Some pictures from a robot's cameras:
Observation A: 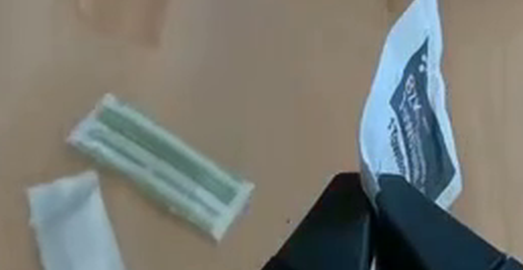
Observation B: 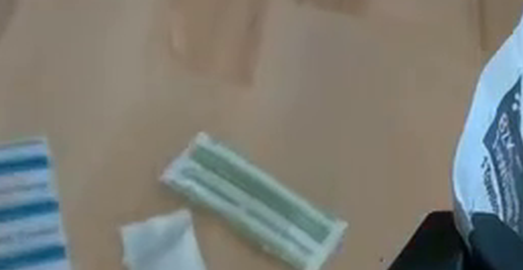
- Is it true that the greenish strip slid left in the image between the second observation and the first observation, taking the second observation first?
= yes
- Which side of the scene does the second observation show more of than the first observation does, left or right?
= left
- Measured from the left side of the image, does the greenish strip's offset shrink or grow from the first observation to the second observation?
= grow
